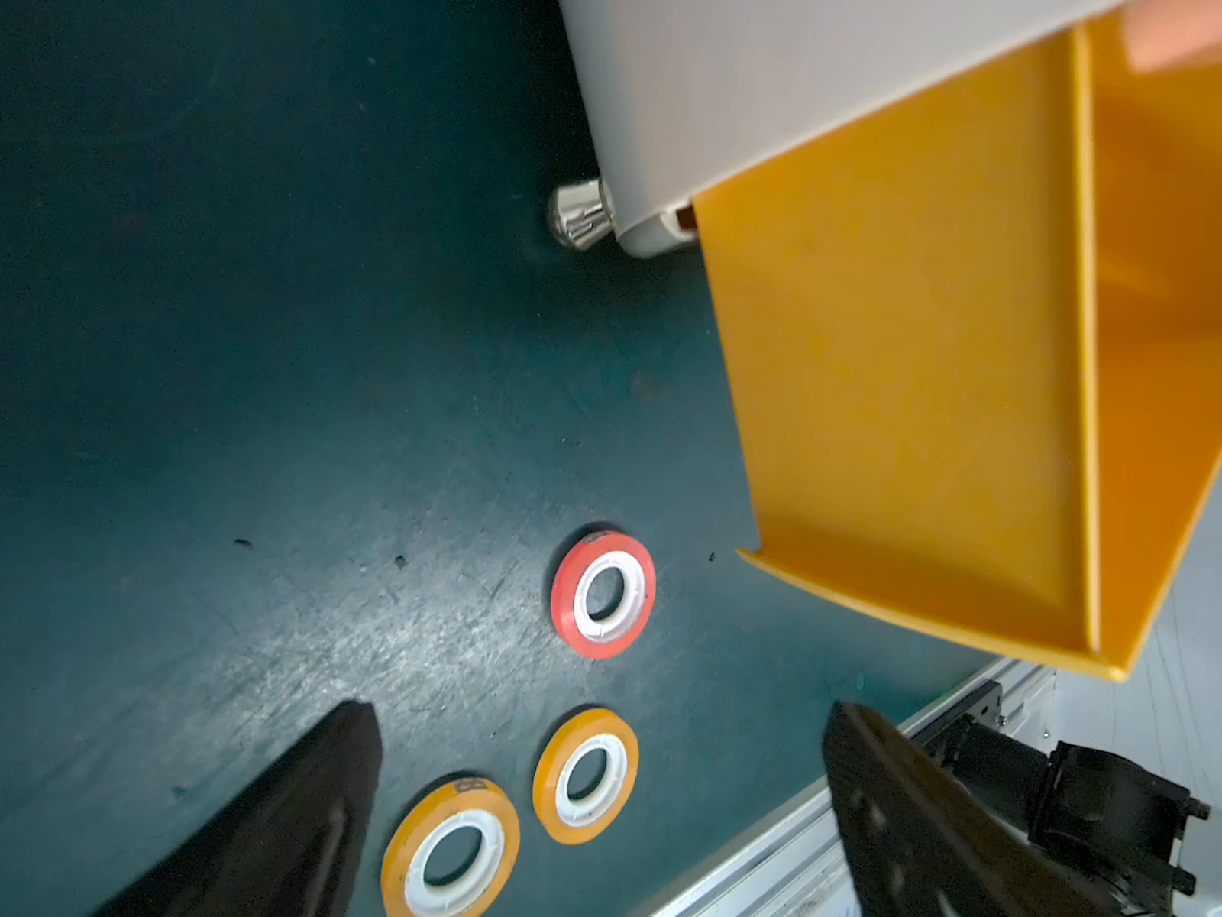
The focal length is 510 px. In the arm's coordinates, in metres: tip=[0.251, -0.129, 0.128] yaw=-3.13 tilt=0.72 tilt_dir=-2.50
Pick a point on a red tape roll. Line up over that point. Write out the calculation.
Red tape roll: pixel (604, 552)
Where the gripper would land: (423, 572)
Error right in the picture ≈ 0.077 m
Error up in the picture ≈ -0.003 m
Picture right, in the arm's axes = (cos(yaw), sin(yaw)) = (cos(-3.13), sin(-3.13)) = (-1.000, -0.012)
Picture up, in the arm's axes = (-sin(yaw), cos(yaw)) = (0.012, -1.000)
Move = error right * picture right + error up * picture up = 0.077 * (-1.000, -0.012) + (-0.003) * (0.012, -1.000) = (-0.077, 0.002) m
Goal = tip + move = (0.251, -0.129) + (-0.077, 0.002) = (0.174, -0.127) m
Distance to move = sqrt((-0.077)^2 + 0.002^2) = 0.077 m
Already lined up (within 0.02 m)? 0.077 >= 0.02, so no
